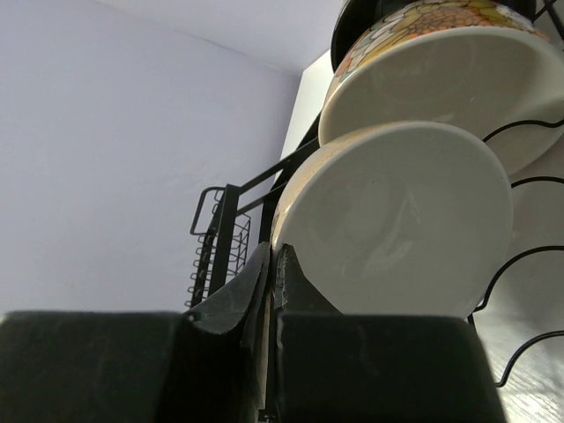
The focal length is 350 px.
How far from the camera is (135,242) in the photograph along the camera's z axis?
2.446ft

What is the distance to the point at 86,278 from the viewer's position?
0.728 m

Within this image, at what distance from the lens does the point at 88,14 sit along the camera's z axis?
675 mm

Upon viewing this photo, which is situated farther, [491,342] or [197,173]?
[197,173]

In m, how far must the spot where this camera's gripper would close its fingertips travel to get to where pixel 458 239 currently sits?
0.082

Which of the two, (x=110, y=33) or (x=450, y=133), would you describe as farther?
(x=110, y=33)

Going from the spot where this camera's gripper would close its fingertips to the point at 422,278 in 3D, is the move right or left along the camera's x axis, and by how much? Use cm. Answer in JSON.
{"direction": "right", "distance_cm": 6.9}

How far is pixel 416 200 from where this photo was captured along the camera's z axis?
155 millimetres

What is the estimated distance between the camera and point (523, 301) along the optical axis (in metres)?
0.160

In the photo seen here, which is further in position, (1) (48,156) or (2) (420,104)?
(1) (48,156)

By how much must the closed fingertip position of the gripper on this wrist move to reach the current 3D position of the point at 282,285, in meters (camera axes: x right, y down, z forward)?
(0.003, 0.003, -0.053)

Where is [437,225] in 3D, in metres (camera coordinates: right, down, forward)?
(0.067, 0.007, 0.157)

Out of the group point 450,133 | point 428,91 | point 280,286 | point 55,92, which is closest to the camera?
point 280,286

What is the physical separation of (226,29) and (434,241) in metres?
0.632

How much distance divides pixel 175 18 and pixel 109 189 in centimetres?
36.6

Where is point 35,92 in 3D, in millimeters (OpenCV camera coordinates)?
(-494, -227, 667)

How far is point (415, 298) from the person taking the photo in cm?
16.7

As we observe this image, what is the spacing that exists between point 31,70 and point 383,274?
792 millimetres

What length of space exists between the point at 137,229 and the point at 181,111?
0.271 metres

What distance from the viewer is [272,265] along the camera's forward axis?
0.120m

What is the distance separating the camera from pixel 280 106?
31.22 inches

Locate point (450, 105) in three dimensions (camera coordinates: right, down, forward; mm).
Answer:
(78, -50, 165)

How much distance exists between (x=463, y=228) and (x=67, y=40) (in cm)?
80.3

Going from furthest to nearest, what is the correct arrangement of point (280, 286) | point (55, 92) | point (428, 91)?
point (55, 92)
point (428, 91)
point (280, 286)

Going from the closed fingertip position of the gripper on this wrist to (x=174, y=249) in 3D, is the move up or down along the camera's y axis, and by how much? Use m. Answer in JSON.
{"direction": "down", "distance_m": 0.071}

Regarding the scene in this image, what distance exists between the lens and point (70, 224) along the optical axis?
2.326ft

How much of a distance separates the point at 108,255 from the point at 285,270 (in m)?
0.738
